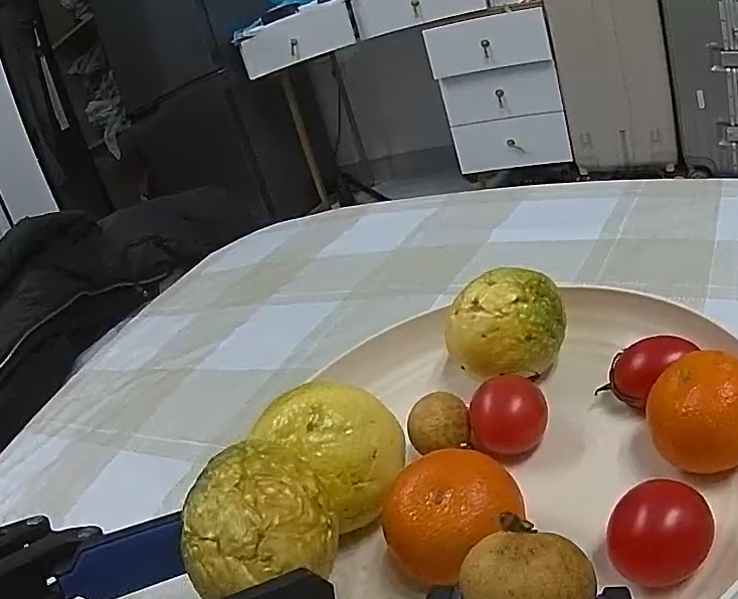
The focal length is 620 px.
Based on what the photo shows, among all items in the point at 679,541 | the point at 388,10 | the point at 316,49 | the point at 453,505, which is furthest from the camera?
the point at 316,49

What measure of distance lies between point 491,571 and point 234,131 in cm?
215.4

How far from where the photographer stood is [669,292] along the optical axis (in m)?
0.290

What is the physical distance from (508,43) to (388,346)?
154.2cm

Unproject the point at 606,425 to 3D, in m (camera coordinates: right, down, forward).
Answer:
(0.088, 0.045, 0.212)

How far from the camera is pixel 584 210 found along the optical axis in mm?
415

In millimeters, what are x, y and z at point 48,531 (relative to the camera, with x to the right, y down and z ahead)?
(-112, 67, 178)

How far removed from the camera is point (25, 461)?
1.296 ft

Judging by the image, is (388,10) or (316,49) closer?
(388,10)

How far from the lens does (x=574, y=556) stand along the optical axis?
0.106 metres

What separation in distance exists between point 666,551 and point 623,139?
5.432ft

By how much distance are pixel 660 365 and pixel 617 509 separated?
7.0 centimetres

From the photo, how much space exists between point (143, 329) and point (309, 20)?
154.7 centimetres

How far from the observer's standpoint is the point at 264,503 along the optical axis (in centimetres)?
16.0

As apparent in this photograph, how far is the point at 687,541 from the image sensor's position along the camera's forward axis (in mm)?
134

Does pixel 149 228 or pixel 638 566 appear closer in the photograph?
pixel 638 566

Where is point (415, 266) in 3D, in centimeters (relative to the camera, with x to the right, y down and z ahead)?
(3.1, -2.2, 41.5)

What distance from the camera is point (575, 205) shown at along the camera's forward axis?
1.404 feet

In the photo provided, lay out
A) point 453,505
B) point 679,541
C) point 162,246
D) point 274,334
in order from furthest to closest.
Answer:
point 162,246 → point 274,334 → point 453,505 → point 679,541

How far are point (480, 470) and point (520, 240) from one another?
0.853 feet

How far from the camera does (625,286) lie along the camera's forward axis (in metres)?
0.308

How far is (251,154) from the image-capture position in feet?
6.983

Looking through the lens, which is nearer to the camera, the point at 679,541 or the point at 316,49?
the point at 679,541
